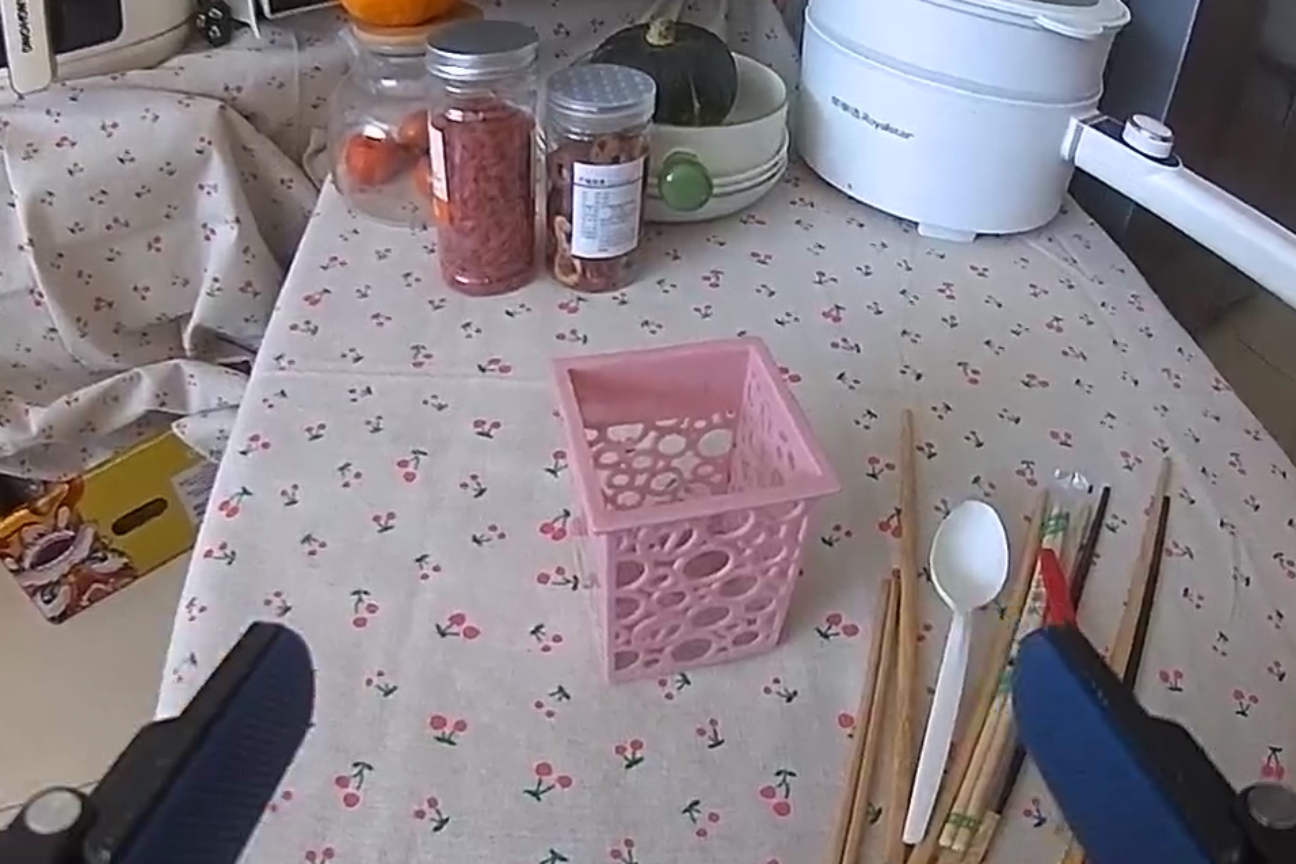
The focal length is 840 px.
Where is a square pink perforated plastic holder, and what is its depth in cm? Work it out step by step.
Location: (698, 464)
Edges: (683, 345), (732, 659)
Size in the image = √((732 − 683)² + (659 − 345)²) = 318 px
Actual size ≈ 11.8 cm
Distance from the camera = focal length × actual size / size in the image = 840 × 11.8 / 318 = 31.2 cm
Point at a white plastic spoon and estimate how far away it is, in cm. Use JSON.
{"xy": [969, 556], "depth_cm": 34.0}
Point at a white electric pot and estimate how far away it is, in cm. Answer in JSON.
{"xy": [948, 72], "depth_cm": 46.0}
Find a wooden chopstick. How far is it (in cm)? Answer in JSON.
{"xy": [910, 715], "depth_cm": 28.6}
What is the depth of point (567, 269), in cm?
47.1
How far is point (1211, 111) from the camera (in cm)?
62.1
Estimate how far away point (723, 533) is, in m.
0.251
